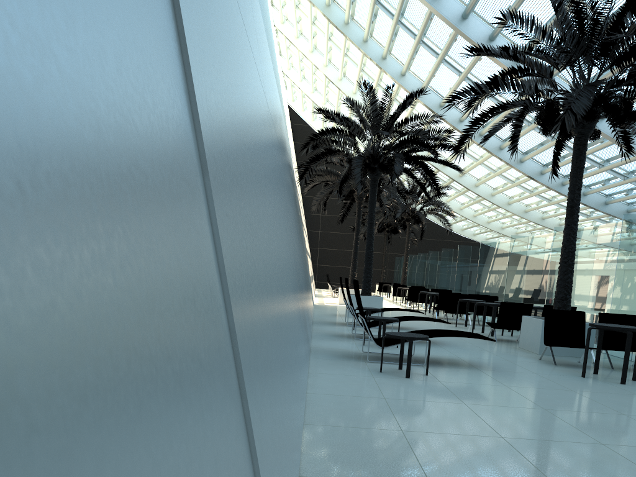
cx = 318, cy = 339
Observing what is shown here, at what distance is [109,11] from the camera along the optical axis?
101cm

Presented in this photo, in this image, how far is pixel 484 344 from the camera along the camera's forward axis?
1108cm

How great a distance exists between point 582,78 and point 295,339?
7086 millimetres

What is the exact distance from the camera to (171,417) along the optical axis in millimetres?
1016

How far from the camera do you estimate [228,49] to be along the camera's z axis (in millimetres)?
2909

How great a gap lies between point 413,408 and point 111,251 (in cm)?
459

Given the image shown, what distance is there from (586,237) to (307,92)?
2502 cm

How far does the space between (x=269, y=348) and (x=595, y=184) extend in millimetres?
22181

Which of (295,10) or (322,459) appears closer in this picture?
(322,459)

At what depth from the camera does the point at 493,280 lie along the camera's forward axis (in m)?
18.1

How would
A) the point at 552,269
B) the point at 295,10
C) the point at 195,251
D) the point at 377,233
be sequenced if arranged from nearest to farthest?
1. the point at 195,251
2. the point at 552,269
3. the point at 295,10
4. the point at 377,233

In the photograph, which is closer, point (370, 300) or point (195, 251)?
point (195, 251)

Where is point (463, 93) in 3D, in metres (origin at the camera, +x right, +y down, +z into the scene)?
(2.66, -4.50, 9.92)

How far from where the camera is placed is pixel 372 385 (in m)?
6.14

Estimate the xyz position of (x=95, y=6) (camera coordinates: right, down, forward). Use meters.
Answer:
(-0.38, -0.58, 0.94)

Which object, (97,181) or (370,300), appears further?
(370,300)

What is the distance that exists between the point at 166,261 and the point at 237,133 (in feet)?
5.87

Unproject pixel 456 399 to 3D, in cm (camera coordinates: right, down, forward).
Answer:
(145, 64, 570)

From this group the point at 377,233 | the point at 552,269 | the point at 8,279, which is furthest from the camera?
the point at 377,233

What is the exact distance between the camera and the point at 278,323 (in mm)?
3442

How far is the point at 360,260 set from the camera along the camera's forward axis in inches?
1590

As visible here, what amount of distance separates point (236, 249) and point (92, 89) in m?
1.19

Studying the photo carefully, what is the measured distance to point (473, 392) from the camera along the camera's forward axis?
20.1 feet
